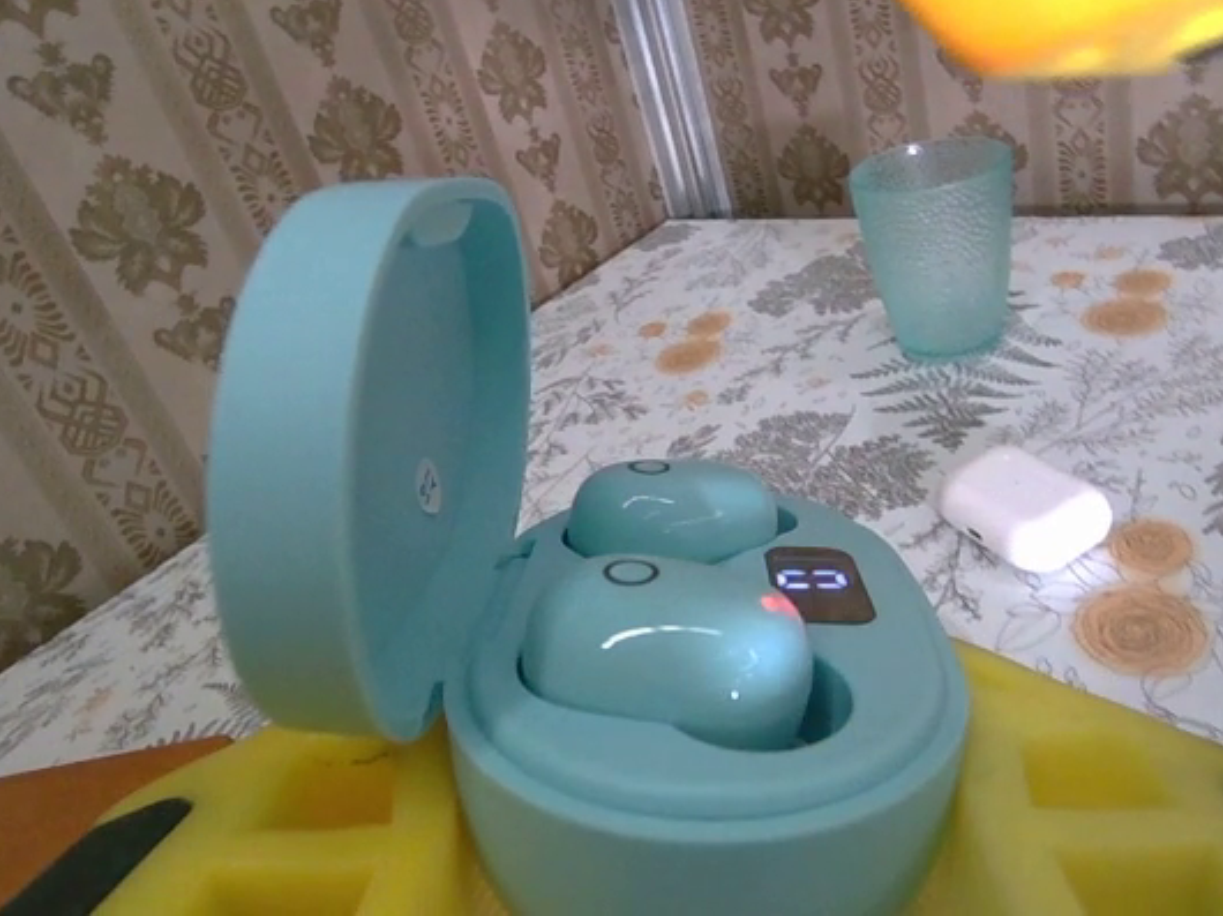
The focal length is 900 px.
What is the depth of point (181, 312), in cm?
48.7
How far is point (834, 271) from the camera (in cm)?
59.9
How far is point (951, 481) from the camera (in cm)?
34.4
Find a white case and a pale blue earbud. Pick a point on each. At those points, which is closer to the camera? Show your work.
White case: at (1014, 501), depth ~ 32.2 cm
Pale blue earbud: at (695, 649), depth ~ 6.0 cm
Depths: 6.0 < 32.2
Closer: pale blue earbud
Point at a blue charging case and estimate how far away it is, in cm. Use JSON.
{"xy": [356, 552], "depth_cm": 4.9}
